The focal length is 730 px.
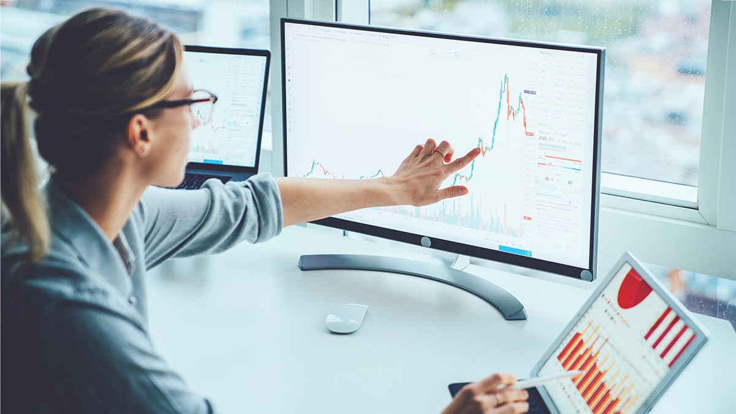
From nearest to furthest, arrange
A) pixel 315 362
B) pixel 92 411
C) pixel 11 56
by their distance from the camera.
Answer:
pixel 92 411 → pixel 315 362 → pixel 11 56

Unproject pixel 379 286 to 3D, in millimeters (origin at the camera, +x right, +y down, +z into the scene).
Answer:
(22, 155, 1422)

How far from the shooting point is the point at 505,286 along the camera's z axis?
1.43 meters

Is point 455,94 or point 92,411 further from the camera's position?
point 455,94

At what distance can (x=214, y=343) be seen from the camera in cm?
121

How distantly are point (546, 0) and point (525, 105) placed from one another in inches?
15.4

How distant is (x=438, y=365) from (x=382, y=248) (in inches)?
19.2

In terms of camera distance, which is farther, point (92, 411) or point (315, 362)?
point (315, 362)

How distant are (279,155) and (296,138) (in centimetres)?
37

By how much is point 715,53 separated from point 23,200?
1166mm

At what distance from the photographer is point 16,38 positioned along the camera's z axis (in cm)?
232

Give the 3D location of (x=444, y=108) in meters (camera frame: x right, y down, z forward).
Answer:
(0.14, -0.18, 1.32)

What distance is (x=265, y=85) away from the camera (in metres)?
1.63

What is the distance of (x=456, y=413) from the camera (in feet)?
3.01

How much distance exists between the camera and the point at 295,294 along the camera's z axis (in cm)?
138

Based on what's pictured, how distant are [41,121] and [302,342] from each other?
54 cm

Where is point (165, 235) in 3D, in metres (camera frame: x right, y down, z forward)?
(-0.33, 0.05, 1.21)

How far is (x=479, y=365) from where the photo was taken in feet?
3.79

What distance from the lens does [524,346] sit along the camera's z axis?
122 cm

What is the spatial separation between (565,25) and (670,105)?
265 millimetres

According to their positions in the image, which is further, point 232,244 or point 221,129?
point 221,129

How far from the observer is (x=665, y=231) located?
4.69 feet

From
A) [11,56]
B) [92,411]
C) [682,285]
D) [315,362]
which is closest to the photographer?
[92,411]
